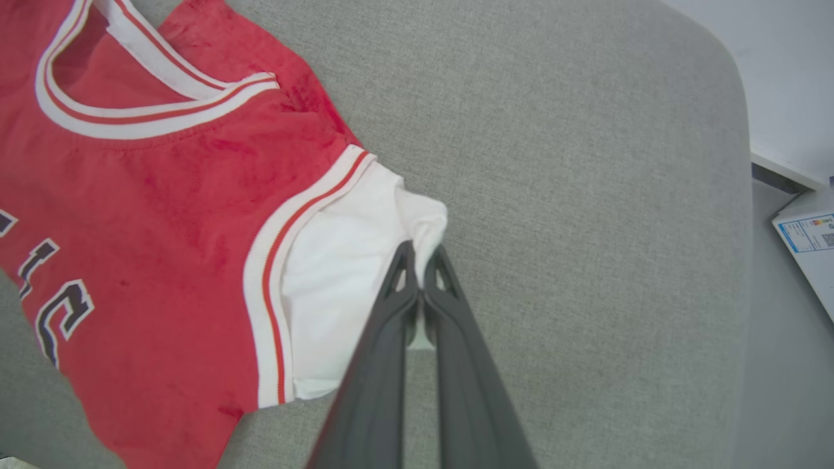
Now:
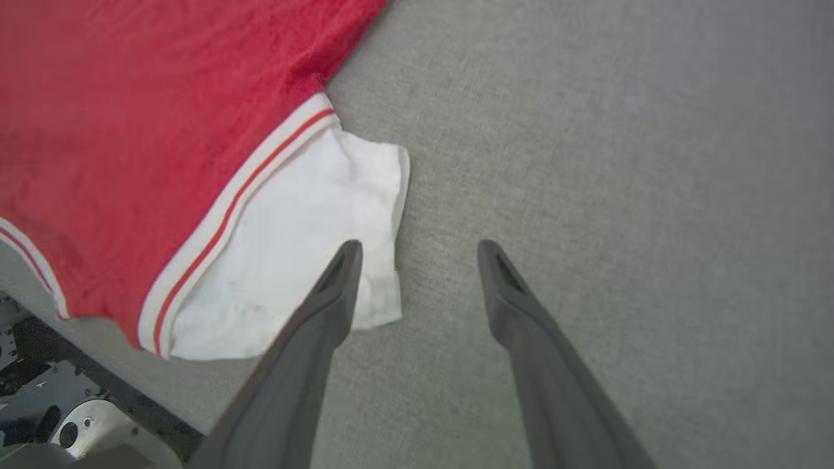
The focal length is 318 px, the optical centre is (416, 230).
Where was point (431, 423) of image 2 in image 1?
out of view
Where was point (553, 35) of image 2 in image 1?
[429, 102]
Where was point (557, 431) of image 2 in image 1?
on the gripper
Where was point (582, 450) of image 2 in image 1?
on the gripper
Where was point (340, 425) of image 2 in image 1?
out of view
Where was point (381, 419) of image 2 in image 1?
out of view
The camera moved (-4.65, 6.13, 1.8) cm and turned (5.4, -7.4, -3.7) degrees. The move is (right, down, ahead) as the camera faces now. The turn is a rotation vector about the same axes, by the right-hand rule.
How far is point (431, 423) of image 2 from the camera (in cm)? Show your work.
Match in image 1: out of view, so can't triangulate
Estimated depth ≈ 14.7 cm
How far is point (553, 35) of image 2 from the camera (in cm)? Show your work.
Match in image 1: (429, 102)
Lens distortion: small
Without the rotation = (429, 102) rotated by (-5.4, 7.4, 3.7) degrees = (477, 136)
Shift in y = 136 − 35 = 101 px
Pixels from centre = 136 − 230 = -94 px
Depth = (focal length × move down − pixels from centre × move ahead) / shift = (318 × 6.13 − (-94) × 1.8) / 101 = (1949.34 − (-169.2)) / 101 = 2118.54 / 101 = 21.0 cm
